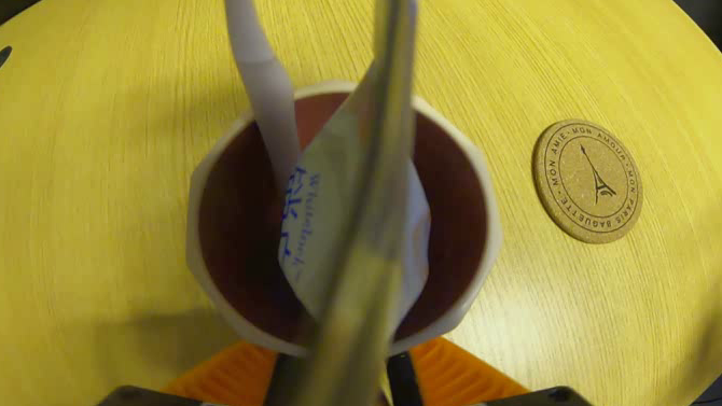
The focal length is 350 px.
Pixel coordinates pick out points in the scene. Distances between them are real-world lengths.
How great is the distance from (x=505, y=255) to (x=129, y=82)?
0.289 m

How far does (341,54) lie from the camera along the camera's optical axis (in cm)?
21.2

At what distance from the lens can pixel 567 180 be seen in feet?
0.631

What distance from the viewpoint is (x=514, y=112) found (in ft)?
0.676

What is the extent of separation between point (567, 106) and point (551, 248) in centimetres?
11.8

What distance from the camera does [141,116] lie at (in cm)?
19.5

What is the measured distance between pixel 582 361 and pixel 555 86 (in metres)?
0.216

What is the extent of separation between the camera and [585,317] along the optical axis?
169 mm

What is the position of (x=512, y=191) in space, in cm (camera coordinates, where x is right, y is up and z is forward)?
(9.0, 0.7, 19.1)

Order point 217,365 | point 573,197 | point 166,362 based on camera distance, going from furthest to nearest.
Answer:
point 573,197 > point 166,362 > point 217,365

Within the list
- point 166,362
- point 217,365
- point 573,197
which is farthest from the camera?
point 573,197

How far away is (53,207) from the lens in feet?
0.579

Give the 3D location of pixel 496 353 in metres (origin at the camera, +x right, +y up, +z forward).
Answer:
(0.075, -0.096, 0.165)

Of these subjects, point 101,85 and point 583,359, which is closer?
point 583,359

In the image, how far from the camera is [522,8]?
23.8cm

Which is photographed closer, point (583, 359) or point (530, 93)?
point (583, 359)

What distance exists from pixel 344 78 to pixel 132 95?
0.156 m

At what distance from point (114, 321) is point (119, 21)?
0.966 feet

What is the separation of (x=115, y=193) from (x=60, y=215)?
5.7 centimetres

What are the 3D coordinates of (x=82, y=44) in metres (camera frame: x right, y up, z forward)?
(-0.267, 0.165, 0.216)

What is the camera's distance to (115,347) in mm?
153

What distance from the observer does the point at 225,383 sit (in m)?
0.086

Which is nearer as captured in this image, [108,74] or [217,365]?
[217,365]
